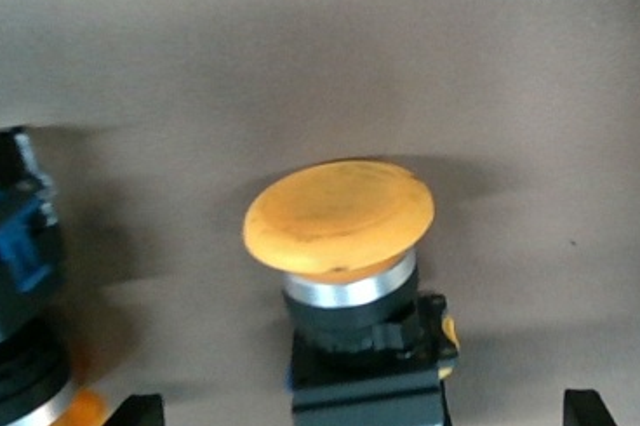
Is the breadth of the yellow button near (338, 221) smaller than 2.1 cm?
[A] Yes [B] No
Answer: [B] No
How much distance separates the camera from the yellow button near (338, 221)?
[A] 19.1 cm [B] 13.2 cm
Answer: [B] 13.2 cm
